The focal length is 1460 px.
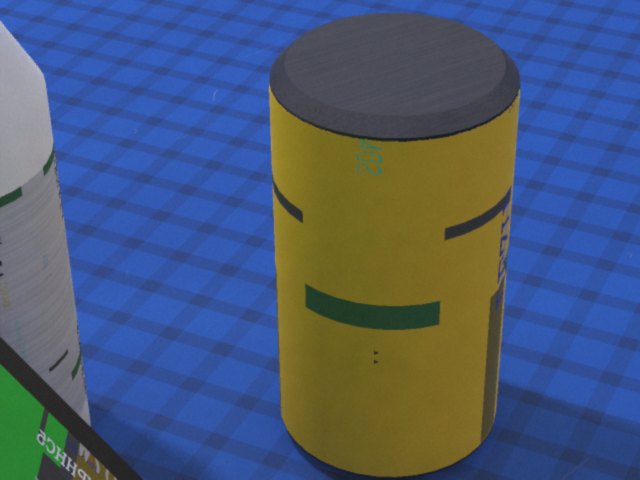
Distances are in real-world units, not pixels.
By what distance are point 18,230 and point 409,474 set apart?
0.133m

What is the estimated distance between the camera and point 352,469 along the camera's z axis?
421 mm

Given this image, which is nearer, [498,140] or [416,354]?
[498,140]

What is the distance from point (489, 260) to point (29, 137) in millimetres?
125

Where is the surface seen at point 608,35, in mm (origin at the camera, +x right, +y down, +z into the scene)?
(131, -93, 662)

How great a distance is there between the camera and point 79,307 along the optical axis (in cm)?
49.7

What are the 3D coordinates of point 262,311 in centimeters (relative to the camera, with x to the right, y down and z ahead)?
(-2.0, 2.4, 49.4)

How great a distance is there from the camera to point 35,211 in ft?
1.244

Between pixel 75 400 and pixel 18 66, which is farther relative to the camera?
pixel 75 400

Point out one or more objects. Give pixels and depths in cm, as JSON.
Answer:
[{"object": "can", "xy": [391, 238], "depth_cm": 37.3}]

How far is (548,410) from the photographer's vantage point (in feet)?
1.479

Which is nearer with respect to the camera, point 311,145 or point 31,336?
point 311,145

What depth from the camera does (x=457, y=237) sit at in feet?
1.240

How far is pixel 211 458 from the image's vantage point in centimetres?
43.5

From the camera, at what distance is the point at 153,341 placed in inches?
18.95

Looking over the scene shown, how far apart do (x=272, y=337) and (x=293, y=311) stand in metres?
0.079

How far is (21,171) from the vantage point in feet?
1.212

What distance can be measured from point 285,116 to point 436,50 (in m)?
0.046
